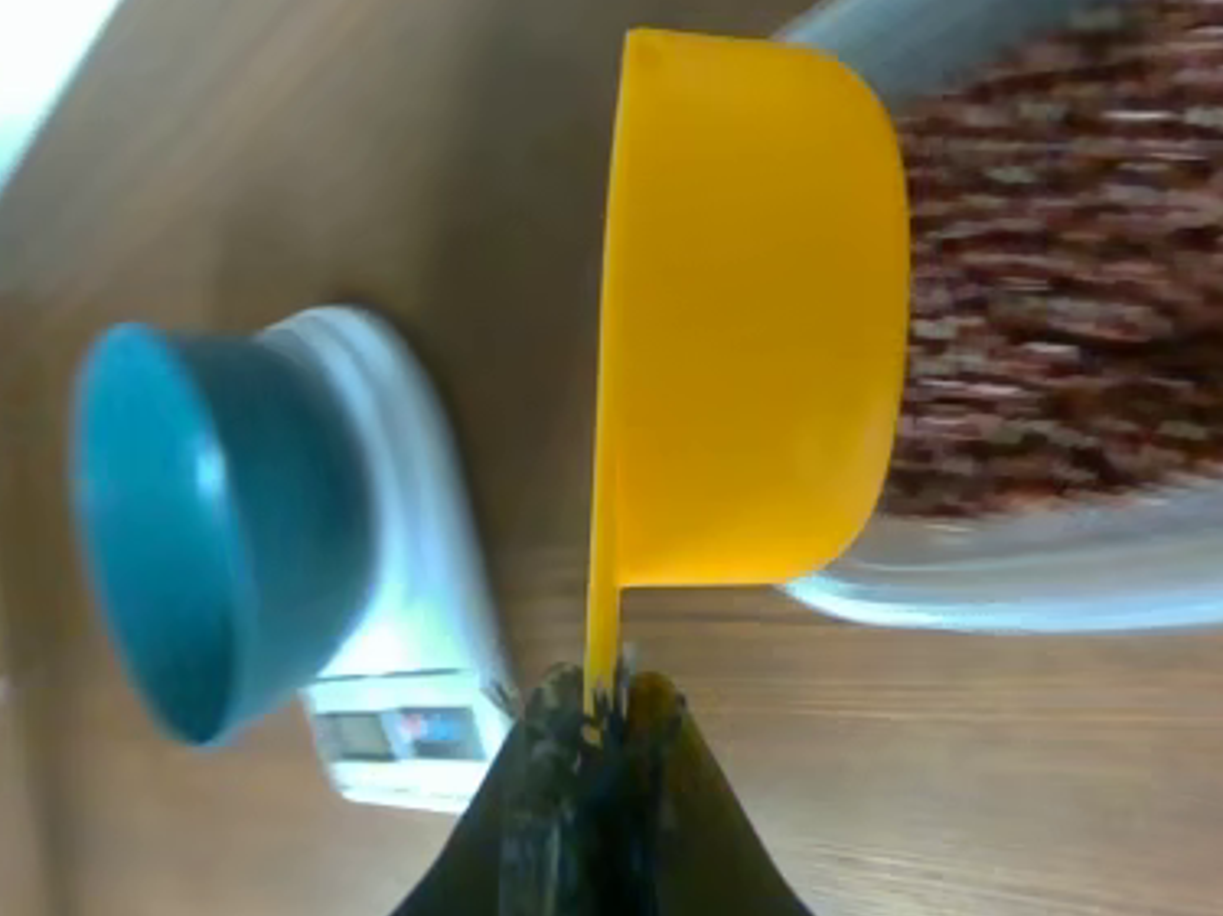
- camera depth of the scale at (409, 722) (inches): 17.6
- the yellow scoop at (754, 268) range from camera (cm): 10.3
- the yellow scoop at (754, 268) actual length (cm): 5.8
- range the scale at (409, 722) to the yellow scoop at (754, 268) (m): 0.399
